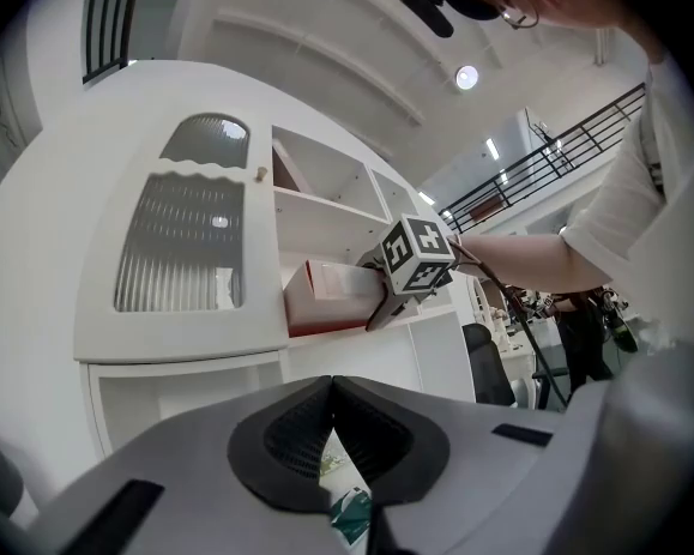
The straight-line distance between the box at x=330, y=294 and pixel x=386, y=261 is 8.9 cm.
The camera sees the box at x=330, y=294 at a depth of 23.7 cm.
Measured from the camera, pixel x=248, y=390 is 35.2 cm away.
